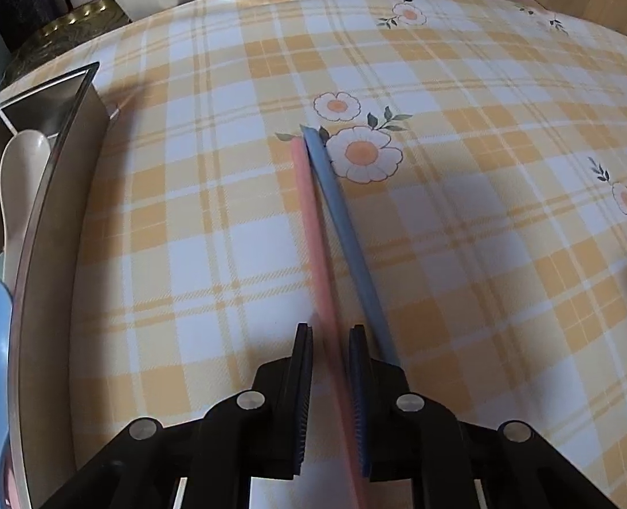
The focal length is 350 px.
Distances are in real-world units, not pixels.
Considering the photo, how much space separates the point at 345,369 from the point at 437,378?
0.117 feet

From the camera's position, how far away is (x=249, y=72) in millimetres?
202

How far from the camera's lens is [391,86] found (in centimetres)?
19.7

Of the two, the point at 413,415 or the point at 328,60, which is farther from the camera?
the point at 328,60

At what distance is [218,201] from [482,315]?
0.128 meters

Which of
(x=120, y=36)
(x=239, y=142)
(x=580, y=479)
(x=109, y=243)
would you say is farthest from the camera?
(x=120, y=36)

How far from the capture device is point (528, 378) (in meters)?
0.121

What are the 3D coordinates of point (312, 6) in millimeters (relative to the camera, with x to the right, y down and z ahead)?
(-3, -199, 233)

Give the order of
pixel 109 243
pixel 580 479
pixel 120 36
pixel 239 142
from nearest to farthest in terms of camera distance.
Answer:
pixel 580 479 < pixel 109 243 < pixel 239 142 < pixel 120 36

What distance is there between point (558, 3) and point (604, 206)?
407 mm

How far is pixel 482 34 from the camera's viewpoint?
9.35 inches

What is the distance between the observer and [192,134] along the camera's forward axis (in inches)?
7.04

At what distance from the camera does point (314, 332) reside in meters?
0.132

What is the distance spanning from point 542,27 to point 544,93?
0.513 feet

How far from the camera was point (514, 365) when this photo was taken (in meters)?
0.124

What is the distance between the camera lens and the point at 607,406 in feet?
0.361

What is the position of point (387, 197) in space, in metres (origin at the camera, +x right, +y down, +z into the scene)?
(0.034, -0.027, 0.160)

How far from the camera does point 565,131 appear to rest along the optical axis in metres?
0.184

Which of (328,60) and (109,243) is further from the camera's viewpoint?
(328,60)

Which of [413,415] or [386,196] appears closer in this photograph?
[413,415]

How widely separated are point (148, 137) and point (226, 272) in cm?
10.2

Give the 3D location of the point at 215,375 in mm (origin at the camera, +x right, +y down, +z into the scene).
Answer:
(-37, 46, 125)

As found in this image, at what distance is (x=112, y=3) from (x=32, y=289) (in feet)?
1.519
